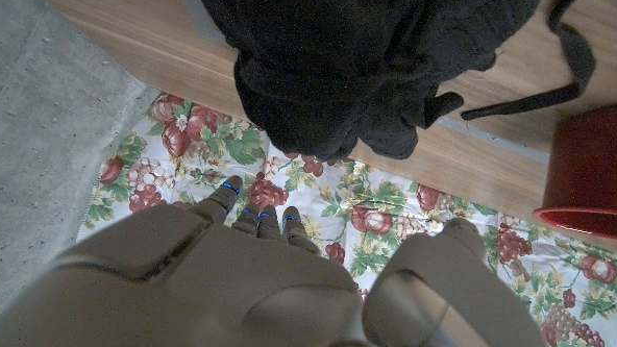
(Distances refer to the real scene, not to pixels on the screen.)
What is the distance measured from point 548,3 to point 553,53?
1.61 inches

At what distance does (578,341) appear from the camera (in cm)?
50.8

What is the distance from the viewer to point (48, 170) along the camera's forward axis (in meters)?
0.369

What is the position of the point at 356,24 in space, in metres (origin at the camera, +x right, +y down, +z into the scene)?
(0.015, -0.042, 0.072)

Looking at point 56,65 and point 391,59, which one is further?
point 56,65

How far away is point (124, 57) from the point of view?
1.279 feet

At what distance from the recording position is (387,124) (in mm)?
160

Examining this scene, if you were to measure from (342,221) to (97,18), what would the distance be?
0.474 m

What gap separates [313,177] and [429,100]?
0.352 metres

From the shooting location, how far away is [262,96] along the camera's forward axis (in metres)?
0.109

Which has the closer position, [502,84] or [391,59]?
[391,59]

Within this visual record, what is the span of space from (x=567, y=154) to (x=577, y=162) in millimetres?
11

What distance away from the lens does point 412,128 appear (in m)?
0.193

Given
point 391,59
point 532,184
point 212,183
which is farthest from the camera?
point 212,183

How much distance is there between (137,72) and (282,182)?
1.069 feet

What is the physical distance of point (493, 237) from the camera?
51.9 centimetres

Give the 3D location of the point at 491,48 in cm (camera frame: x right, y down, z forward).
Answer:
(9.8, -6.1, 12.3)

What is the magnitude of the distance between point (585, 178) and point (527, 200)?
0.991 ft

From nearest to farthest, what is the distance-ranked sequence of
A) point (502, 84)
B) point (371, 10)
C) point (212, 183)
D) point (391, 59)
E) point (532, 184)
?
point (371, 10) → point (391, 59) → point (502, 84) → point (532, 184) → point (212, 183)

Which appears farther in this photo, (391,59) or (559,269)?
(559,269)

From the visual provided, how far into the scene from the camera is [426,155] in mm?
363

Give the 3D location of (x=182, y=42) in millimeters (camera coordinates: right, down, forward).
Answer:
(-151, -146, 288)

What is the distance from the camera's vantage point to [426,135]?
30.3 cm
